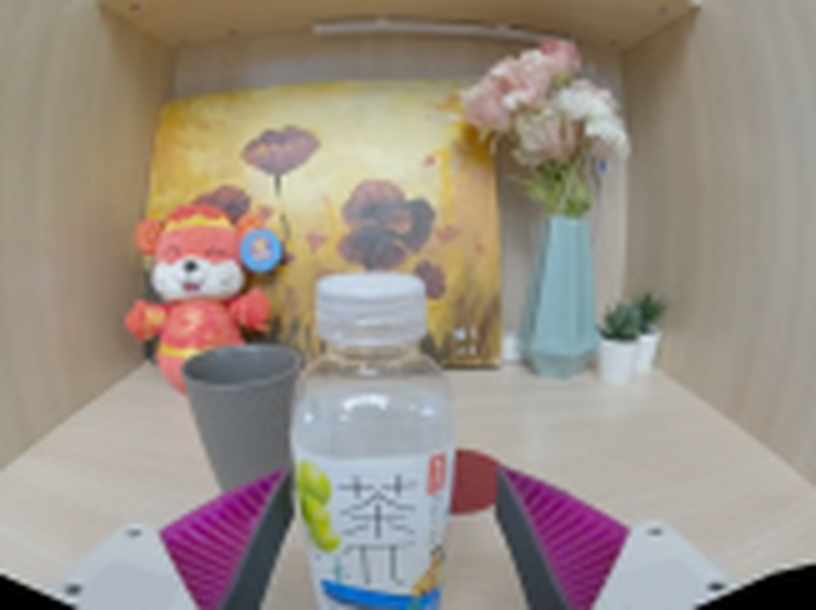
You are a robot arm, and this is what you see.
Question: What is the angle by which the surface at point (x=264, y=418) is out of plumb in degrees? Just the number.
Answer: 8

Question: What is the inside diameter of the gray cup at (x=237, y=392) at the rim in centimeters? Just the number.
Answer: 8.3

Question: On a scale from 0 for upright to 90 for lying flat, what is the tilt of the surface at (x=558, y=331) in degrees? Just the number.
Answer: 8

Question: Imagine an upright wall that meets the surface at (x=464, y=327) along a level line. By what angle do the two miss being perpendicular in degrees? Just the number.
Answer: 80

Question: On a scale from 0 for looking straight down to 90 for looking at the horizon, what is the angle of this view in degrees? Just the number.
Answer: 78

